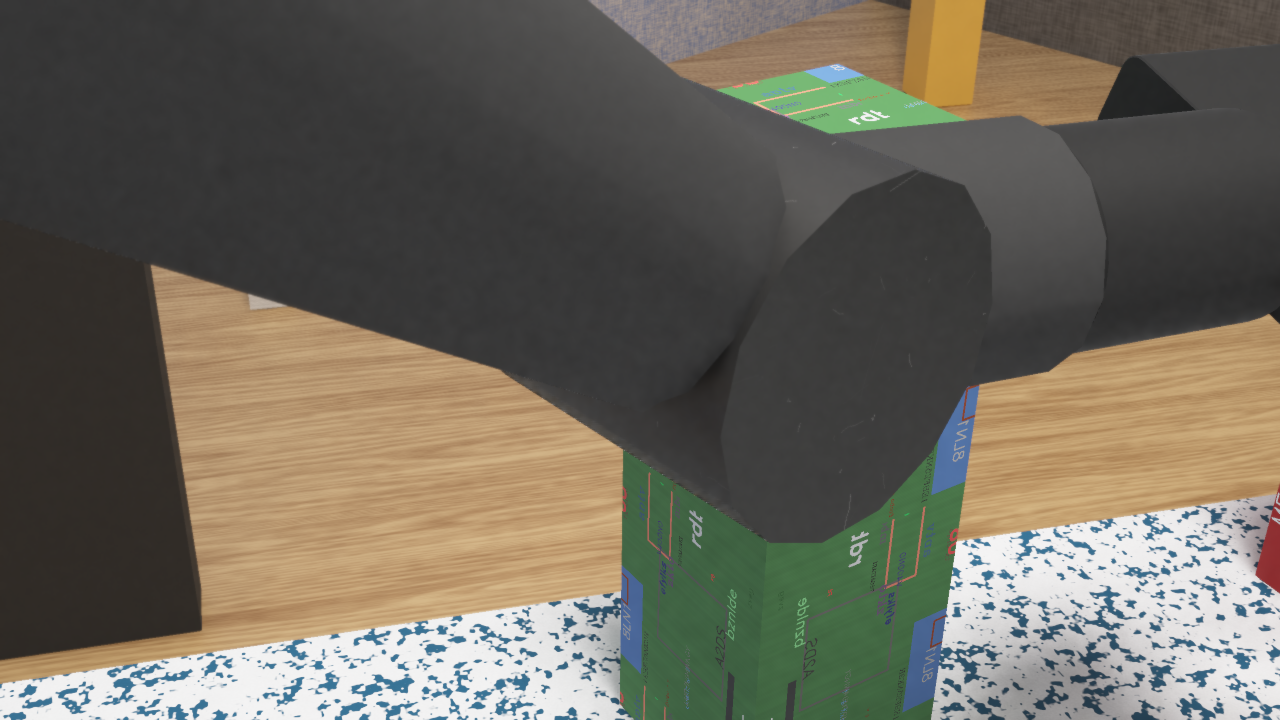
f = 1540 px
**Not the pixel distance, the real one: how far is the point at (576,679) from the point at (1027,566)?**
approx. 175 mm

**the camera and the point at (686,657) less than 890 mm apart? Answer yes or no.**
yes

**distance the point at (686,657) and the point at (608,570)**
approx. 1557 mm

**Guess how far the point at (608,570) is from the lens.**
approx. 1991 mm

**Which is farther out, the point at (1027,566) or the point at (826,577)?**
the point at (1027,566)

**Of the point at (576,679) and the point at (1148,369), which sits deeper in the scene?**
the point at (1148,369)

**At what distance from the camera does the point at (895,512) appear?**
approx. 417 mm

**Quick check: how far is the point at (826,577) from the point at (1148,369)?**
approx. 2199 mm

